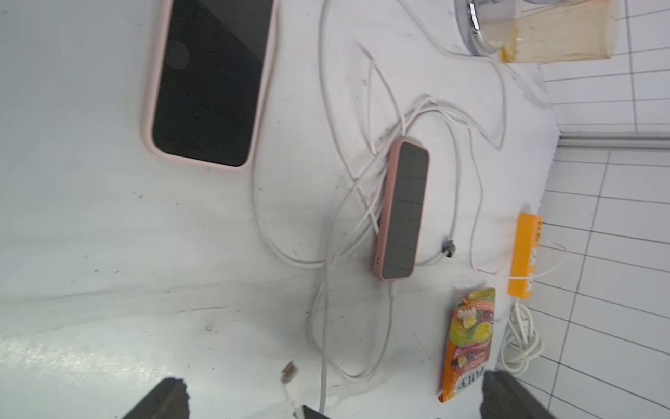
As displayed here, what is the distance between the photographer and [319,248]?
1.116 feet

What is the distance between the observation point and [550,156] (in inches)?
32.77

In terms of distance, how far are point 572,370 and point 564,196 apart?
34.3cm

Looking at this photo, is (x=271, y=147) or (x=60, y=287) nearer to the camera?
(x=60, y=287)

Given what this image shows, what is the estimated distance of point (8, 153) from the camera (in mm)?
169

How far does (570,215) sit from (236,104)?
2.678 ft

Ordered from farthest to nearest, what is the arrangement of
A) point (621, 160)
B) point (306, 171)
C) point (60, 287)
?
point (621, 160) > point (306, 171) > point (60, 287)

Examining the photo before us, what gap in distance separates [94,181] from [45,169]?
0.023m

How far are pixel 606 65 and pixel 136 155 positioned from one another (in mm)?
781

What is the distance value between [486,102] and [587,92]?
0.321 m

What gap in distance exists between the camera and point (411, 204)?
1.362 ft

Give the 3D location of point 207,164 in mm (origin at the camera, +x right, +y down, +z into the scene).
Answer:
(-89, -30, 239)

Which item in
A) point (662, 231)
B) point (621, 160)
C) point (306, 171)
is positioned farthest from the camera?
point (621, 160)

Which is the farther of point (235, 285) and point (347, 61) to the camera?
point (347, 61)

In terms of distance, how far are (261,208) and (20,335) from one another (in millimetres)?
164

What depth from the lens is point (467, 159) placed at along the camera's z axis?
0.532m

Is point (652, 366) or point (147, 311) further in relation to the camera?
point (652, 366)

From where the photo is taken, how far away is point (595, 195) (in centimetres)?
79.0

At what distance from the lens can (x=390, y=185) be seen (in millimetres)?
384

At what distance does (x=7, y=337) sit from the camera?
0.183 meters

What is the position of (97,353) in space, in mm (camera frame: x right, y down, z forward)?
(-148, 84, 216)

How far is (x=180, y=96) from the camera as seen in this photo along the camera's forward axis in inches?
8.42

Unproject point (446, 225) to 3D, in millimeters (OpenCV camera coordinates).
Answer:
(160, 20, 516)
